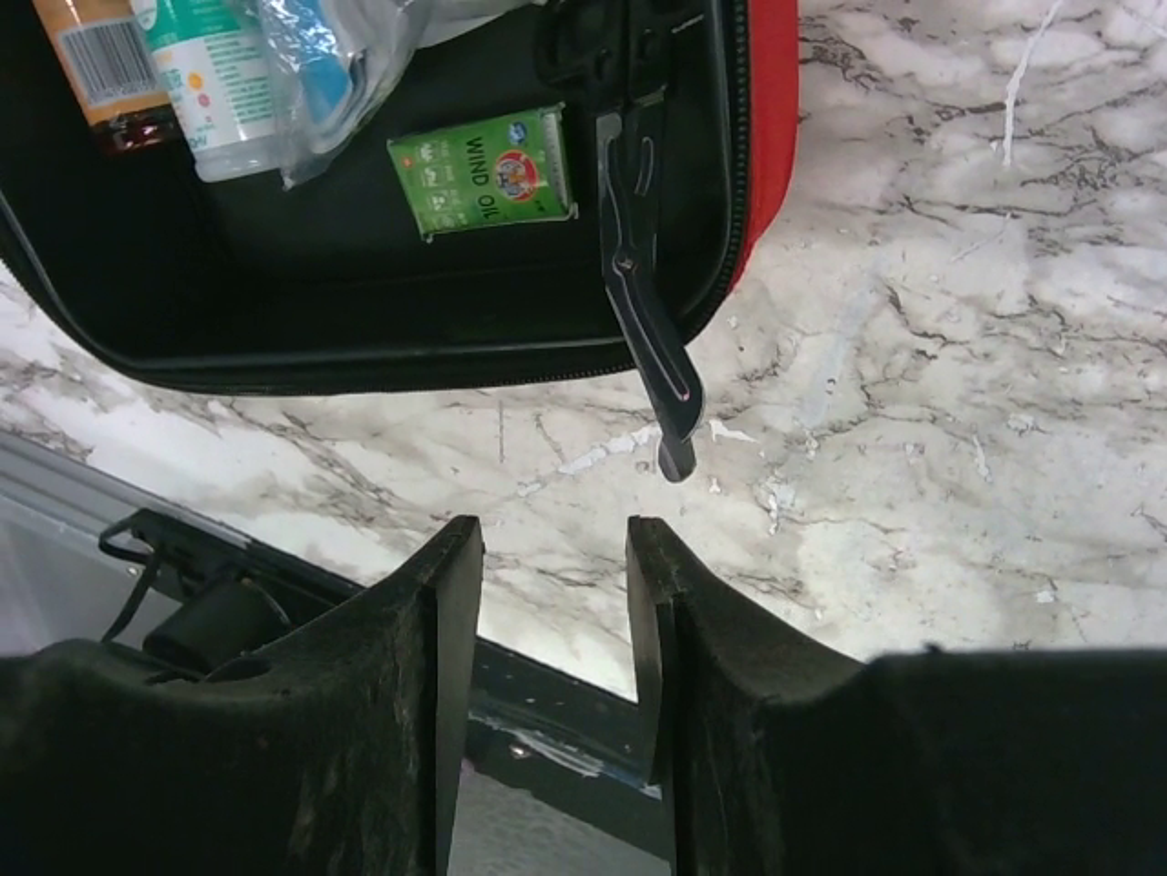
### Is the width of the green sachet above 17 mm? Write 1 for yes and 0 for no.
1

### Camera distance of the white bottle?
~215 mm

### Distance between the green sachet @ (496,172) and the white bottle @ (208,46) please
~94 mm

